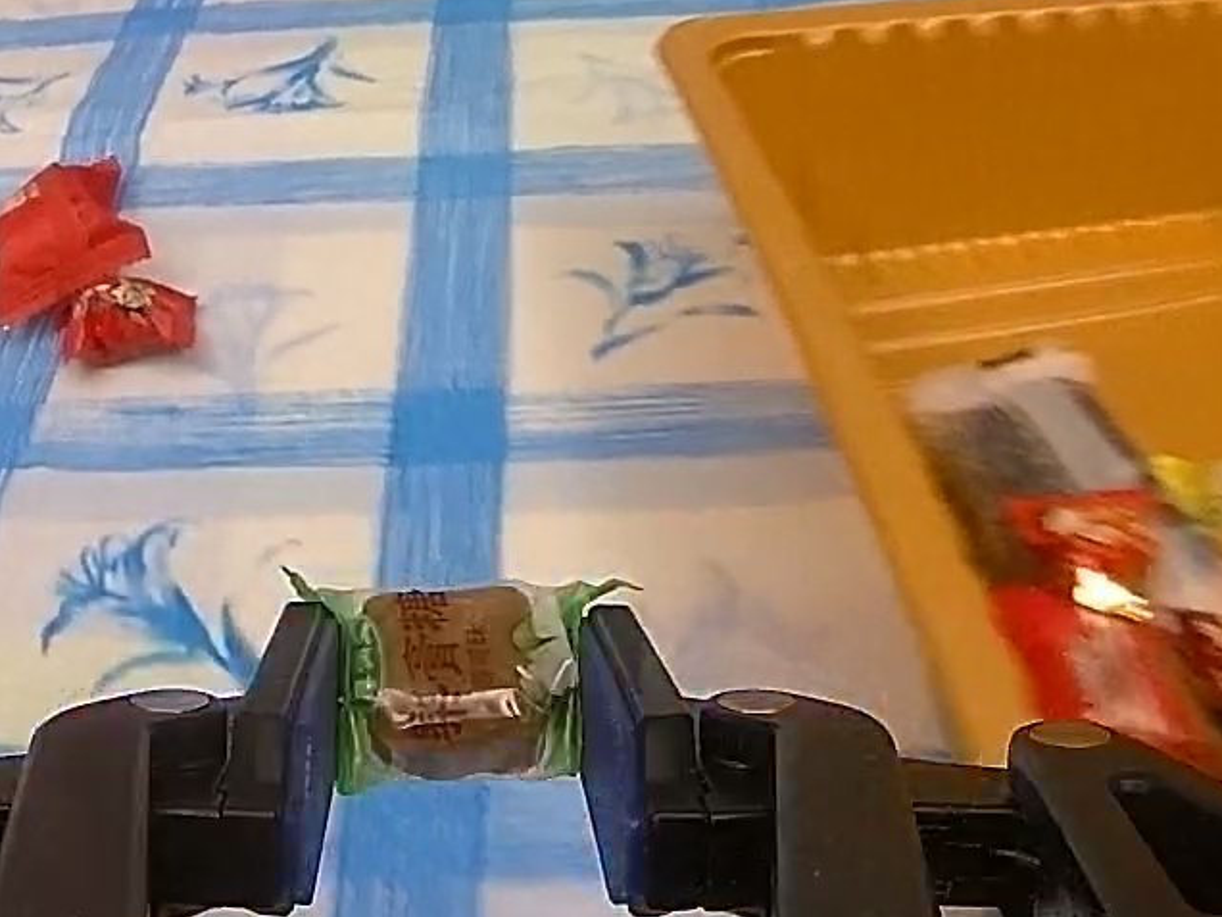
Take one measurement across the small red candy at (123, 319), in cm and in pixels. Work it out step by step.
Actual span: about 3.6 cm
Edges: (62, 332), (196, 305)
Apparent span = sqrt((196 - 62)^2 + (332 - 305)^2) = 137 px
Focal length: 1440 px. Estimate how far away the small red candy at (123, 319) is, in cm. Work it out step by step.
Depth = focal length * actual span / apparent span = 1440 * 3.6 / 137 = 37.8 cm
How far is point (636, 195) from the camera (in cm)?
41.0
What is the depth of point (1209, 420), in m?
0.318
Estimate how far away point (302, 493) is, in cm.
32.5
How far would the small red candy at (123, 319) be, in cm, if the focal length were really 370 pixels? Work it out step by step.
Depth = focal length * actual span / apparent span = 370 * 3.6 / 137 = 9.7 cm
